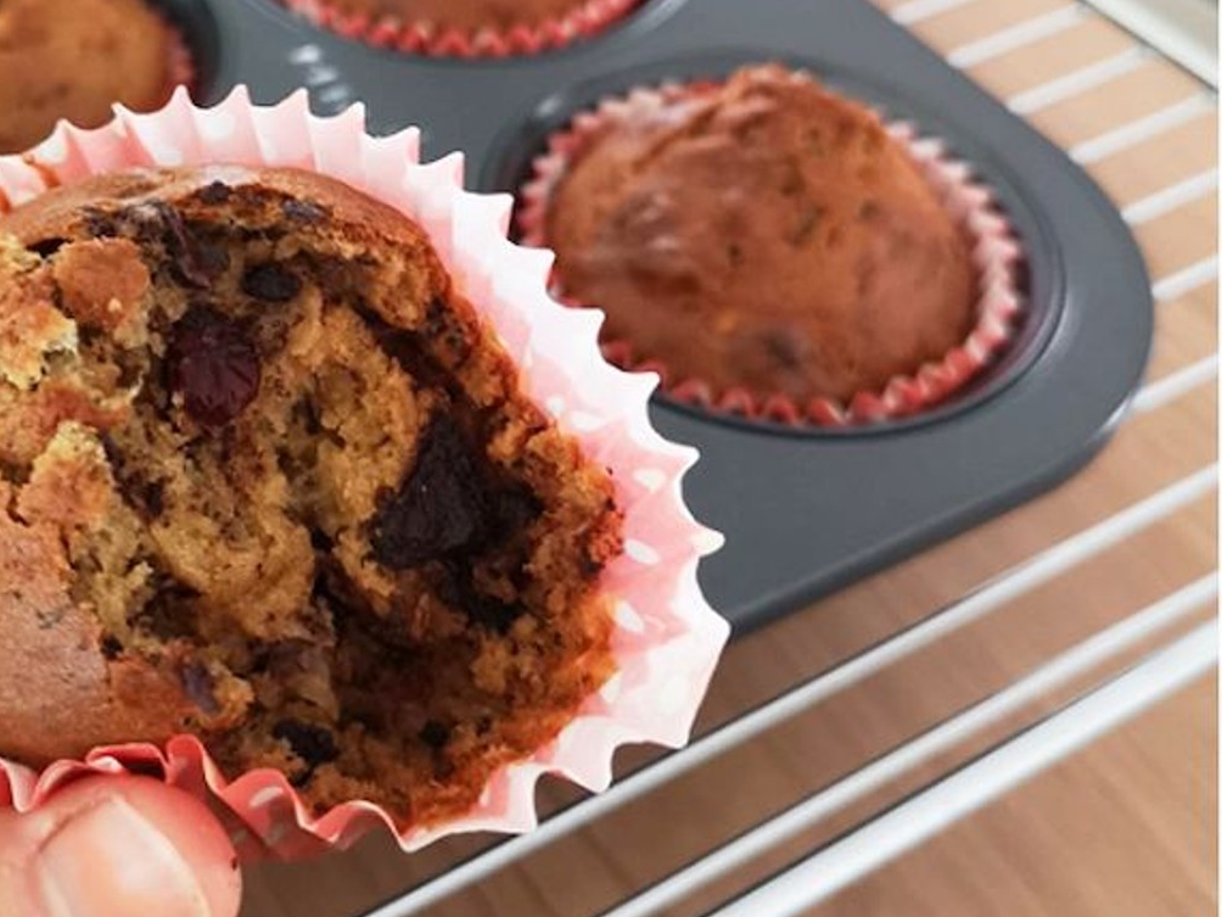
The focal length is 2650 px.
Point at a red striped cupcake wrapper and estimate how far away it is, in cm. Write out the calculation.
Pixel: (814, 411)
Edge pixels: (520, 197), (1013, 328)
Apparent span = √((1013 - 520)² + (328 - 197)²) = 510 px
Physical span ≈ 5.9 cm
Distance = focal length · physical span / apparent span = 2650 · 5.9 / 510 = 30.7 cm
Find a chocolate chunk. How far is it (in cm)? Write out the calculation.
Pixel: (436, 502)
Edge pixels: (402, 569), (469, 440)
Apparent span = √((469 - 402)² + (569 - 440)²) = 145 px
Physical span ≈ 1.2 cm
Distance = focal length · physical span / apparent span = 2650 · 1.2 / 145 = 21.9 cm
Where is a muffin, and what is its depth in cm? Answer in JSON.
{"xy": [220, 497], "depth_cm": 21.6}
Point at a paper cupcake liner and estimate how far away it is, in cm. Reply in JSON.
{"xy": [532, 342], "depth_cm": 22.7}
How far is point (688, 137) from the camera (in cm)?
30.8
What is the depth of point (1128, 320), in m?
0.300
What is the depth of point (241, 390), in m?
0.213
